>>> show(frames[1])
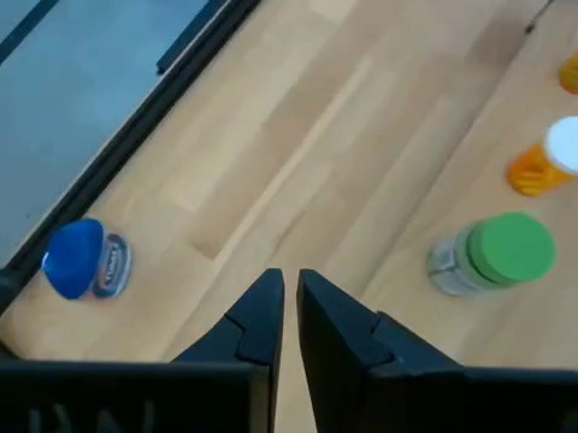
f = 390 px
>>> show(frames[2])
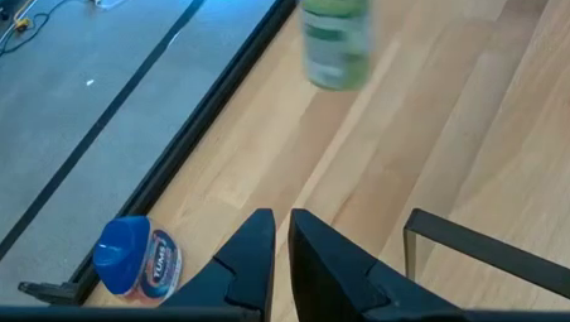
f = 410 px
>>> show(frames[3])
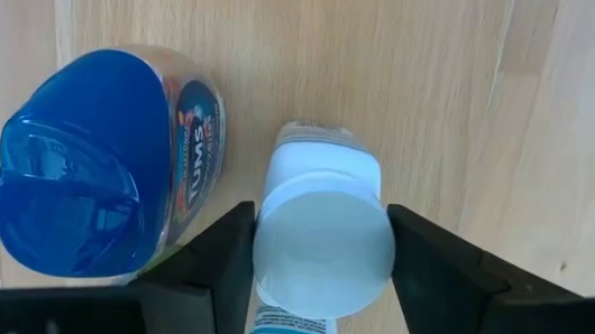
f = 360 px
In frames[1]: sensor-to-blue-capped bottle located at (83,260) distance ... 0.30 m
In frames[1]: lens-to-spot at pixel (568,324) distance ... 0.33 m
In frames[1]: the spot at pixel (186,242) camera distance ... 0.40 m
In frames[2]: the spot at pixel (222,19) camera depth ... 1.94 m
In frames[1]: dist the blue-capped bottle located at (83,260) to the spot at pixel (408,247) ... 0.28 m
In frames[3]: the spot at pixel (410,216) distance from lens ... 0.10 m
